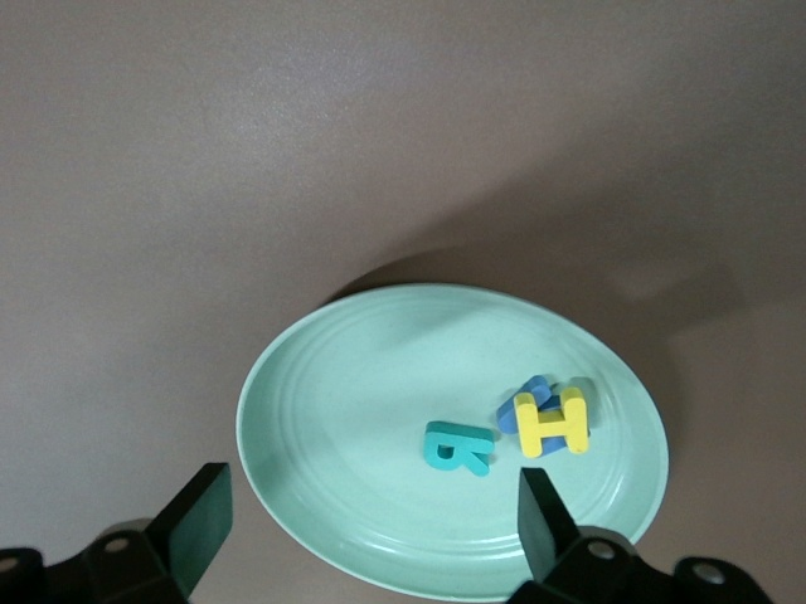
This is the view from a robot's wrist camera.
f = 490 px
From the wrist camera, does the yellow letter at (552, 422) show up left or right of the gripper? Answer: right
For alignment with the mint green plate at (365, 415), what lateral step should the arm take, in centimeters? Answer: left: 1.1 cm
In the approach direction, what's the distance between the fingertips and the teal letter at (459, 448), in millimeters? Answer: 72 mm
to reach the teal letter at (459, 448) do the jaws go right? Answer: yes
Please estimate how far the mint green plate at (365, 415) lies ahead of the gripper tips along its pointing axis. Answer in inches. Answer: 3.4 in
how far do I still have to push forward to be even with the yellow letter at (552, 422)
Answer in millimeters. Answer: 49 mm
